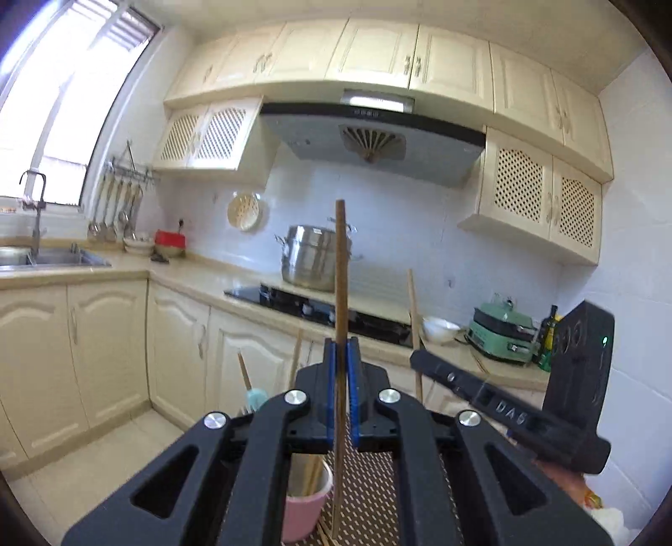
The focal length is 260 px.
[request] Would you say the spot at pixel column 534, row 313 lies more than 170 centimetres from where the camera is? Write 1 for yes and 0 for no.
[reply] 0
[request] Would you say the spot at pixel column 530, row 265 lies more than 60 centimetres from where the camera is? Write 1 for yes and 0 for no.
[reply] 1
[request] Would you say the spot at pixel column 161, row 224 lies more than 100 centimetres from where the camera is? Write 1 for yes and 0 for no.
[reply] 1
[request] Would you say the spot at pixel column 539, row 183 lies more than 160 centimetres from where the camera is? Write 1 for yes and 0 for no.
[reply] 0
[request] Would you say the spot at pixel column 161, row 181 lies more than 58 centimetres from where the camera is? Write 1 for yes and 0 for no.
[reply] 1
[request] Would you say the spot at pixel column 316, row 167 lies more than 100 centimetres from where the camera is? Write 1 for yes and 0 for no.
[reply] 1
